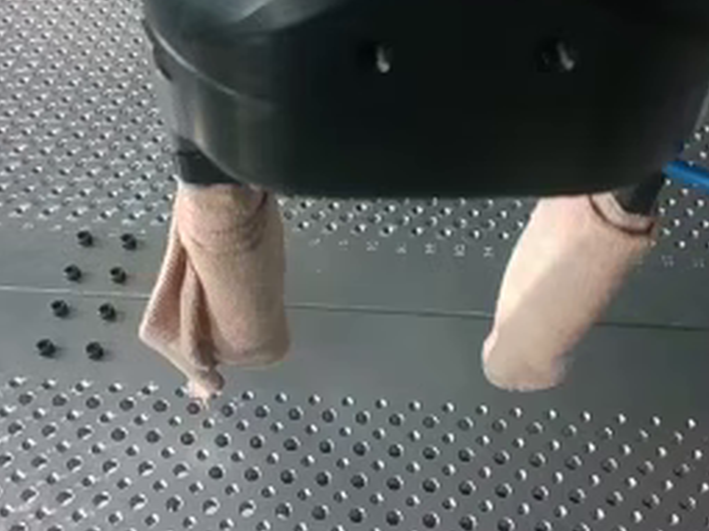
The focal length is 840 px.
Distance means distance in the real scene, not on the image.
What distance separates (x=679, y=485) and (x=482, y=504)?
110 mm

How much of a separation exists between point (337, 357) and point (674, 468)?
204 mm

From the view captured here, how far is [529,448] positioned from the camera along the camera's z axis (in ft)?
1.586

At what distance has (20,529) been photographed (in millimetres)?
456

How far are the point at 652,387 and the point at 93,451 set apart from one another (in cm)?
33.1

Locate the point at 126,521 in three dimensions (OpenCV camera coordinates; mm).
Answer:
(-123, 138, 455)

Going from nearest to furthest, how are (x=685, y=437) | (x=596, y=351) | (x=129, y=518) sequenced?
(x=129, y=518) → (x=685, y=437) → (x=596, y=351)

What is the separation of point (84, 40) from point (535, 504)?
1.733ft

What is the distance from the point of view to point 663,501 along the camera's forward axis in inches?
18.24

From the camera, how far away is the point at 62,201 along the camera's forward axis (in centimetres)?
60.6

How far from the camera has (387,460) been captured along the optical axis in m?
0.478

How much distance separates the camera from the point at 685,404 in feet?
1.650

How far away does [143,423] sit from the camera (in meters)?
0.492

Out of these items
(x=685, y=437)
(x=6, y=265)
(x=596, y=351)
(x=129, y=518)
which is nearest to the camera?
(x=129, y=518)

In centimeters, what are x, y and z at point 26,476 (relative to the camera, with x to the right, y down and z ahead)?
(-18.3, 11.8, 47.1)

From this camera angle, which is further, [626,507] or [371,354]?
[371,354]

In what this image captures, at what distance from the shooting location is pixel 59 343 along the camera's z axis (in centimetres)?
52.9

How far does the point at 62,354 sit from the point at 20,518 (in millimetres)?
106

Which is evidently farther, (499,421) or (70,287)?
(70,287)

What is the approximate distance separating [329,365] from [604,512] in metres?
0.178

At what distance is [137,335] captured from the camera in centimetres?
53.3

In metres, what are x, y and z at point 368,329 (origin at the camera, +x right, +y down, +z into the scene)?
(0.009, 0.041, 0.537)
